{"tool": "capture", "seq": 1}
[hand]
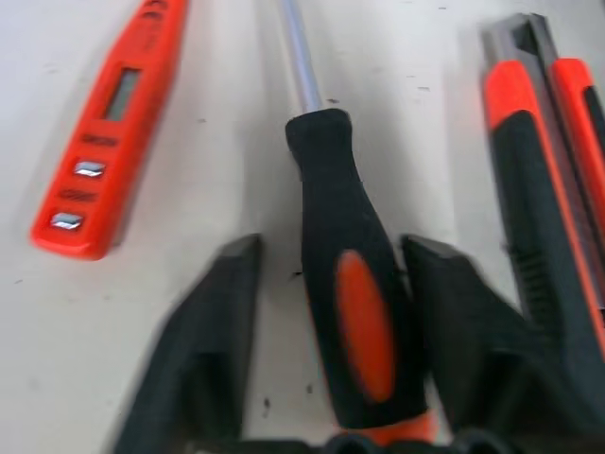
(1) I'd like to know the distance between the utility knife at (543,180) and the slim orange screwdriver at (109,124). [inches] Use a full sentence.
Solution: The real-world distance between the utility knife at (543,180) and the slim orange screwdriver at (109,124) is approximately 4.7 inches.
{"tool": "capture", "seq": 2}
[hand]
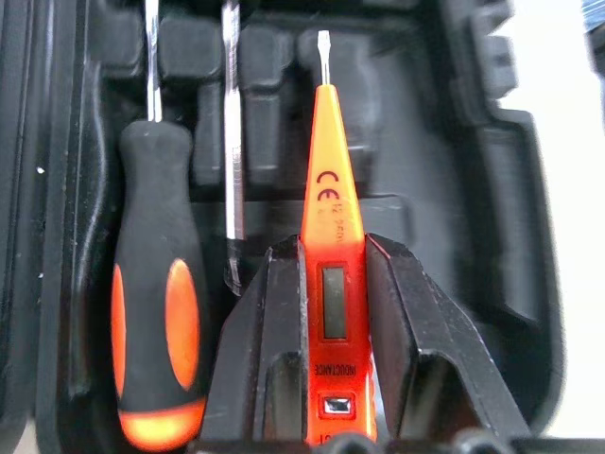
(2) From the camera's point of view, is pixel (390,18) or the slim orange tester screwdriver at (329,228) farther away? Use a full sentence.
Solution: Looking at the slim orange tester screwdriver at (329,228) and pixel (390,18), the one further back is pixel (390,18).
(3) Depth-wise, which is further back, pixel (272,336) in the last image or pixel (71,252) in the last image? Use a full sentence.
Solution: Comparing pixel (71,252) in the last image and pixel (272,336) in the last image, the more distant object is pixel (71,252) in the last image.
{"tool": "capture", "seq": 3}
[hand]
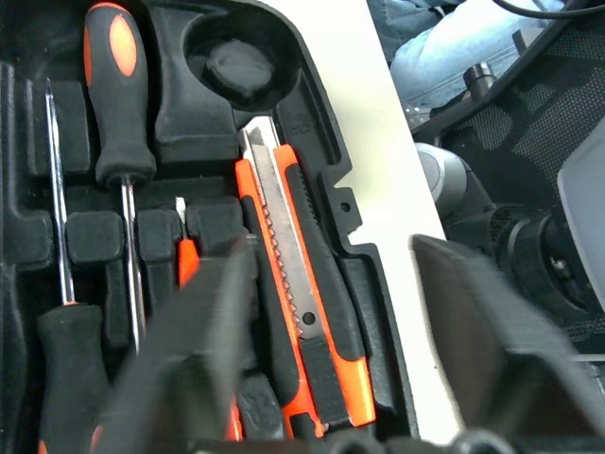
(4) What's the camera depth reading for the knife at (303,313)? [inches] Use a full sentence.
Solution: The camera sees the knife at (303,313) at a depth of 5.8 inches.
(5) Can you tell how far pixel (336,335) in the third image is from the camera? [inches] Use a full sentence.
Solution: In camera coordinates, pixel (336,335) in the third image has a depth of 5.8 inches.
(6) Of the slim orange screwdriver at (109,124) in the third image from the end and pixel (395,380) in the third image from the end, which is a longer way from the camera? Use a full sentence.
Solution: Seen from the camera, of the slim orange screwdriver at (109,124) in the third image from the end and pixel (395,380) in the third image from the end the further one is the slim orange screwdriver at (109,124) in the third image from the end.
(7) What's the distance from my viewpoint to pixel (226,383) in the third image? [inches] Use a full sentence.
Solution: The camera is separated from pixel (226,383) in the third image by 2.7 inches.
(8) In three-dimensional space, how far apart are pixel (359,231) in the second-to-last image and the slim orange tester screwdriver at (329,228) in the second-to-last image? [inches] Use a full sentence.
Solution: The distance separating pixel (359,231) in the second-to-last image and the slim orange tester screwdriver at (329,228) in the second-to-last image is roughly 0.3 inches.
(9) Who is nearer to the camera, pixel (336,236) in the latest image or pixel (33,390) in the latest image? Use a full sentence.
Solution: Of pixel (336,236) in the latest image and pixel (33,390) in the latest image, the camera is closer to pixel (33,390) in the latest image.
